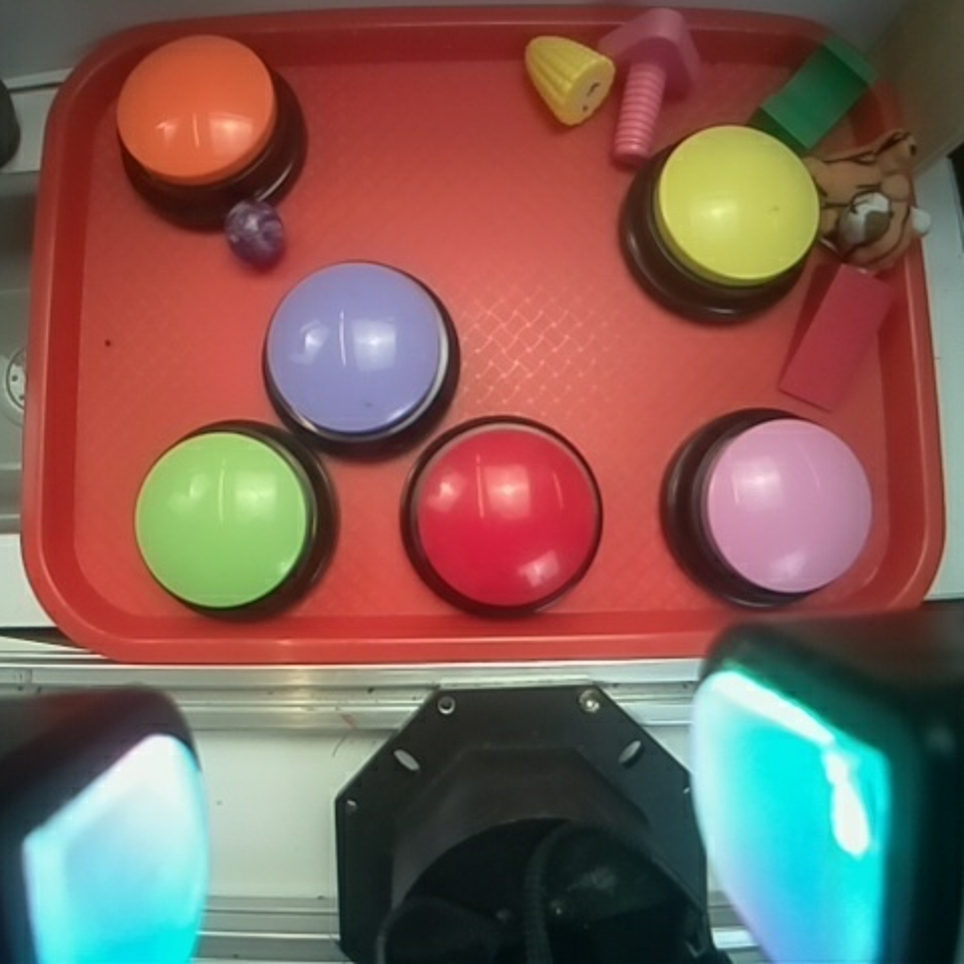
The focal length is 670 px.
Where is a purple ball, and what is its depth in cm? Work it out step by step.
Location: (256, 231)
Edges: (235, 254), (275, 214)
Apparent size = sqrt((275 - 235)**2 + (254 - 214)**2) = 57 px
Actual size ~ 2.5 cm
Depth = focal length * actual size / apparent size = 670 * 2.5 / 57 = 29.4 cm
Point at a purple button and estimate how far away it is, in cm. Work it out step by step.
Location: (360, 354)
Edges: (266, 353), (448, 353)
Apparent size = 448 - 266 = 182 px
Actual size ~ 7.6 cm
Depth = focal length * actual size / apparent size = 670 * 7.6 / 182 = 28.0 cm
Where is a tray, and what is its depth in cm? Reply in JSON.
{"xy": [448, 179], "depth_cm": 30.9}
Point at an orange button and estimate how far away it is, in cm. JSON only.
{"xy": [199, 111], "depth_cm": 27.3}
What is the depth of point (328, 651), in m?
0.285
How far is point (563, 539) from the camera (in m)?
0.271
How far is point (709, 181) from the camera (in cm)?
27.4
